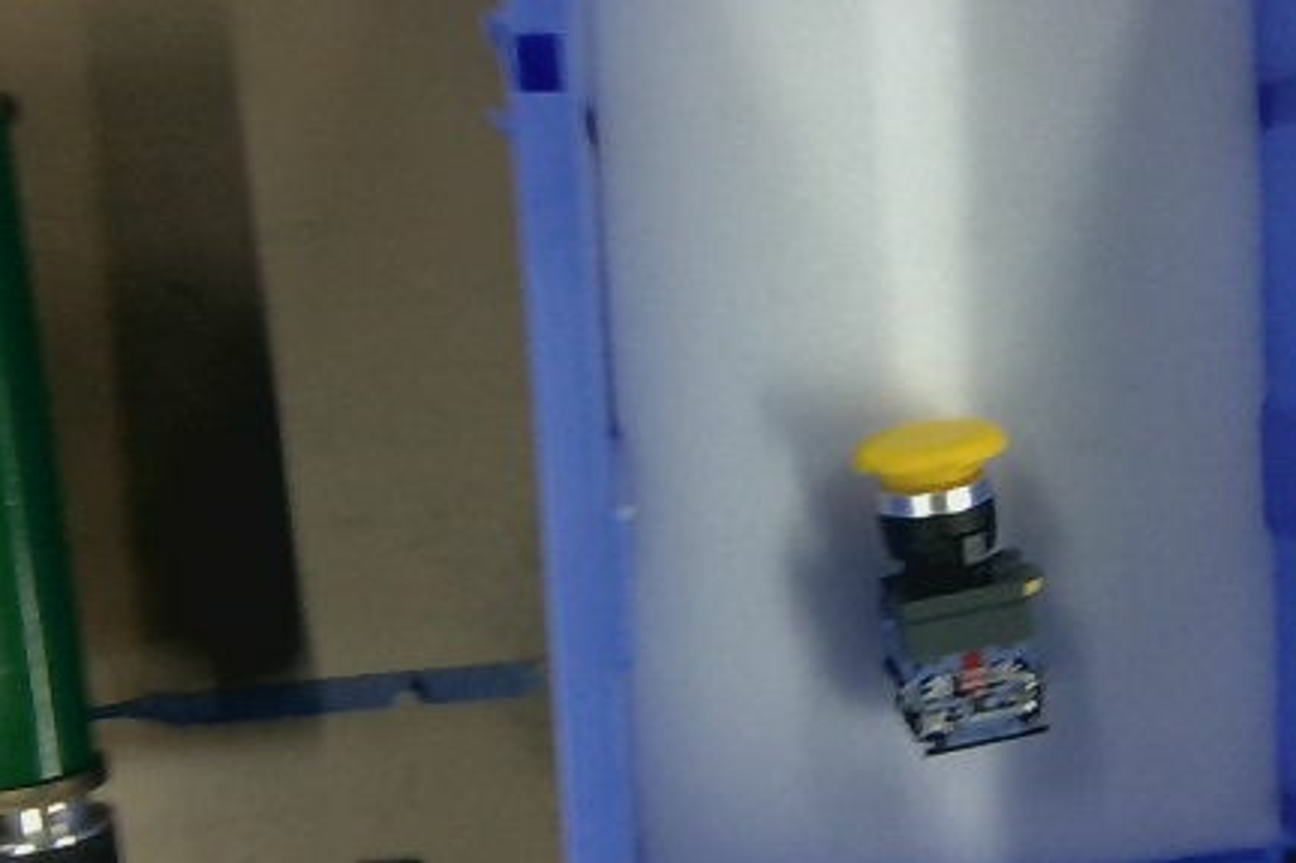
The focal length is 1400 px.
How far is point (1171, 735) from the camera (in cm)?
37.7
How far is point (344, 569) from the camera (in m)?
0.39
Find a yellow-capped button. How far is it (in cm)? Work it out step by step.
Pixel: (921, 458)
Endpoints: (855, 455), (996, 455)
Size in the image = 996 - 855 = 141 px
Actual size ≈ 3.4 cm
Depth = focal length * actual size / size in the image = 1400 * 3.4 / 141 = 33.8 cm
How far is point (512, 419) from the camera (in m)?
0.39
